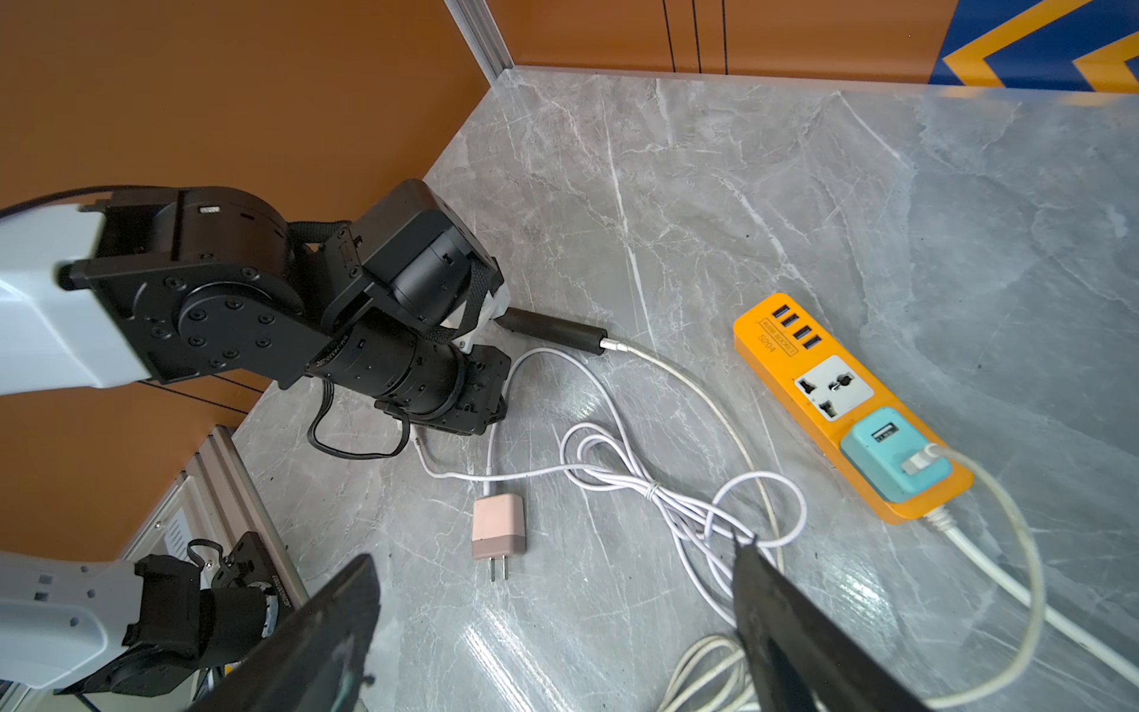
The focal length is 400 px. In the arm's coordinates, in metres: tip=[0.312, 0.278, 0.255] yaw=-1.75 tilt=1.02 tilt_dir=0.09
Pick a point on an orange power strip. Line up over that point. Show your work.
Orange power strip: pixel (797, 357)
Where the gripper would land: (690, 579)
Gap right in the image ≈ 0.099 m
Gap up in the image ≈ 0.134 m
Image right, in the arm's axes = (cos(yaw), sin(yaw)) = (cos(-1.75), sin(-1.75)) = (-0.178, -0.984)
Image up, in the arm's axes = (-sin(yaw), cos(yaw)) = (0.984, -0.178)
Move = gap right × image right + gap up × image up = 0.099 × (-0.178, -0.984) + 0.134 × (0.984, -0.178) = (0.114, -0.121) m
New position = tip + move = (0.312, 0.278) + (0.114, -0.121) = (0.426, 0.157) m
Distance to move = √(0.114² + (-0.121)²) = 0.166 m
Lined up already (within 0.02 m)? 0.166 ≥ 0.02, so no
